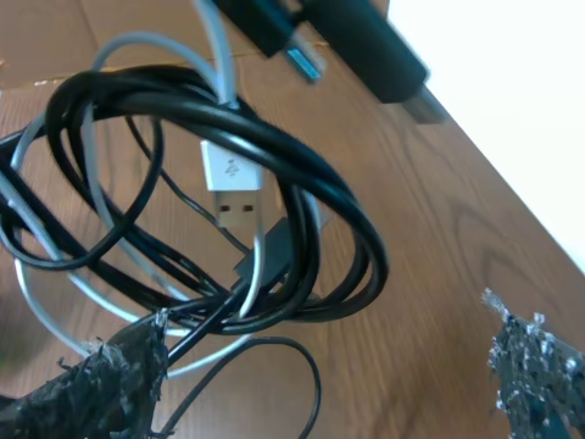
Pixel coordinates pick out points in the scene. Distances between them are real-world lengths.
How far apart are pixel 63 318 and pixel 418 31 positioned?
757 mm

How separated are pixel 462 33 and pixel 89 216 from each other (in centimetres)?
64.0

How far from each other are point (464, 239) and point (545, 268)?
106 millimetres

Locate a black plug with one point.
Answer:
(354, 49)

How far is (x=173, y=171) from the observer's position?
0.638m

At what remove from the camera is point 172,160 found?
0.656 metres

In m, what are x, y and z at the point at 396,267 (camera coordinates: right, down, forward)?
(0.136, 0.062, 0.504)

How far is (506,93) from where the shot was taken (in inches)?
21.70

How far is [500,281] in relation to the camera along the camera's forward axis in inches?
19.00

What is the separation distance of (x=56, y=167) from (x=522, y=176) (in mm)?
721

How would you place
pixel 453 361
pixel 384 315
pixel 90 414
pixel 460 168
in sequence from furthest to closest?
pixel 460 168 → pixel 384 315 → pixel 453 361 → pixel 90 414

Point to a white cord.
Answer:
[37, 309]

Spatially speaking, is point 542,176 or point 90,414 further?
point 542,176

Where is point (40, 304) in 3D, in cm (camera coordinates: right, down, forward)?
(-30.3, 10.2, 49.7)

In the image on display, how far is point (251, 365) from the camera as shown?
435mm

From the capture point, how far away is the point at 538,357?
7.5cm

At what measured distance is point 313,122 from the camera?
0.705 metres

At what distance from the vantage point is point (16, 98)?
807mm

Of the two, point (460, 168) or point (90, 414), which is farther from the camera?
point (460, 168)
